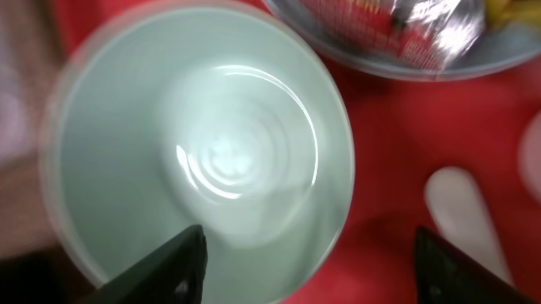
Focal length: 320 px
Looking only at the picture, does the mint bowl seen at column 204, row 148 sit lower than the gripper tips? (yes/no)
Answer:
No.
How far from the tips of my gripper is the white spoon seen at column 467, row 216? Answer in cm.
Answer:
8.6 cm.
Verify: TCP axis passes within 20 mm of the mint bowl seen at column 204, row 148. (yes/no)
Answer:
No.
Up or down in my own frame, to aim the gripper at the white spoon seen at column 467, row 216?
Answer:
Down.
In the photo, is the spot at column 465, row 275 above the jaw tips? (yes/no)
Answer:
No.
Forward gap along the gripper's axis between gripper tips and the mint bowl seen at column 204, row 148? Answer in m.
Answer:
0.072 m.
